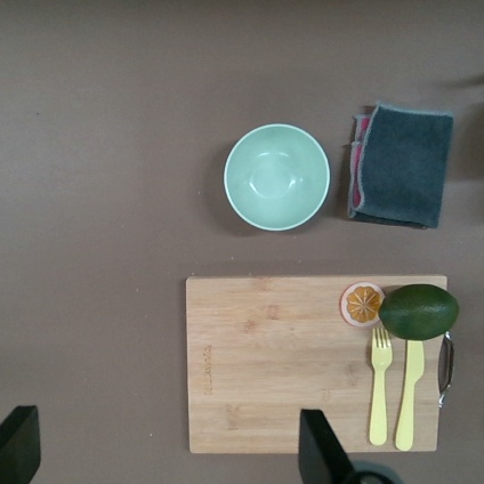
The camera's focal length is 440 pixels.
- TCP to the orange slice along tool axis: 38.7 centimetres
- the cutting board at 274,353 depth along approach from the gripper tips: 39.7 centimetres
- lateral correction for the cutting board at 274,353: right
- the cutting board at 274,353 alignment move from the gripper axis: right: 10.7 centimetres, then down: 10.9 centimetres
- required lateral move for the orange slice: right
